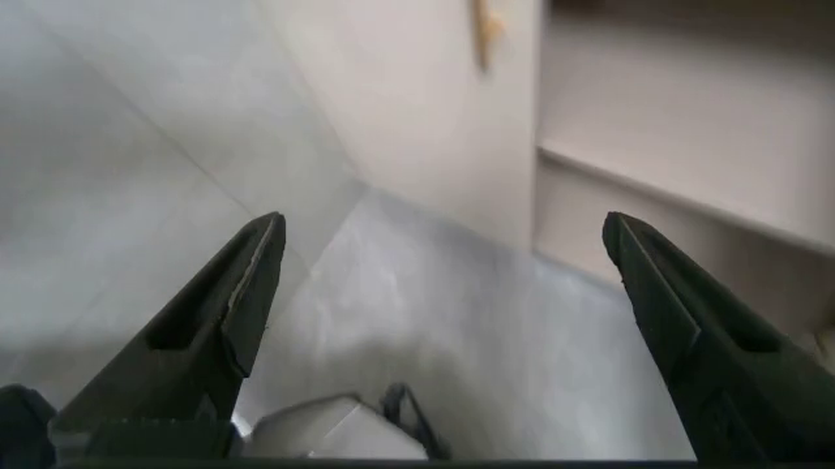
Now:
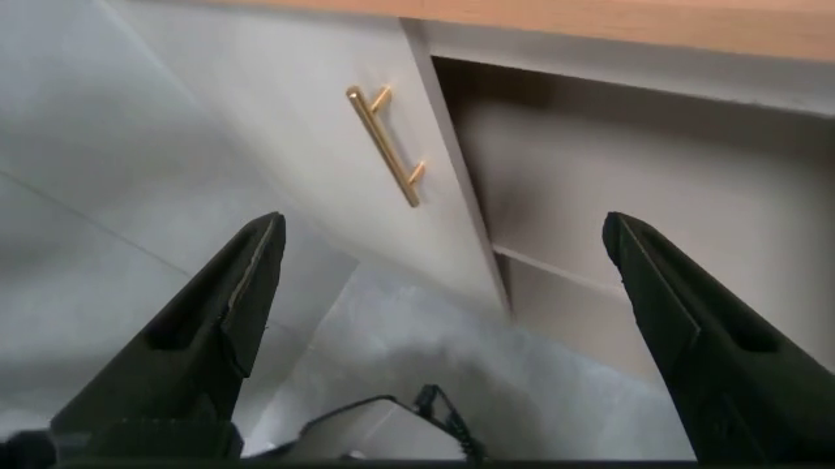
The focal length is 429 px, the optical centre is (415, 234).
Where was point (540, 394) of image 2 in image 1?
[540, 327]
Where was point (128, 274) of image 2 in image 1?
[131, 159]
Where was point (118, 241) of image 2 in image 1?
[123, 119]
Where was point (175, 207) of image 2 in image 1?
[185, 93]
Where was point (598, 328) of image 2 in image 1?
hidden
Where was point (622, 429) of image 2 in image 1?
[619, 362]
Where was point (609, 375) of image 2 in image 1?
[609, 312]
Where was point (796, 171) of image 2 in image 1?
out of view
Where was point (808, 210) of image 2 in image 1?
out of view
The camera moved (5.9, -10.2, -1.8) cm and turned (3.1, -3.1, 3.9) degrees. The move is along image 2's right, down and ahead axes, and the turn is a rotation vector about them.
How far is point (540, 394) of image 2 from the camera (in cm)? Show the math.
Same point in image 1: (540, 327)
Lens distortion: small
With the camera's turn undone = (540, 327) rotated by (-3.1, 3.1, -3.9) degrees = (574, 344)
Disparity in y = 344 − 394 = -50 px
Pixels from centre = 344 − 234 = 110 px
Depth = (focal length × move down − pixels from centre × move ahead) / disparity = (429 × (-10.2) − 110 × (-1.8)) / (-50) = (-4375.8 − (-198)) / (-50) = -4177.8 / (-50) = 83.6 cm
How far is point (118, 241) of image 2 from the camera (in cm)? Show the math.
Same point in image 1: (123, 119)
Lens distortion: small
With the camera's turn undone = (123, 119) rotated by (-3.1, 3.1, -3.9) degrees = (153, 165)
Disparity in y = 165 − 241 = -76 px
Pixels from centre = 165 − 234 = -69 px
Depth = (focal length × move down − pixels from centre × move ahead) / disparity = (429 × (-10.2) − (-69) × (-1.8)) / (-76) = (-4375.8 − 124.2) / (-76) = -4500 / (-76) = 59.2 cm
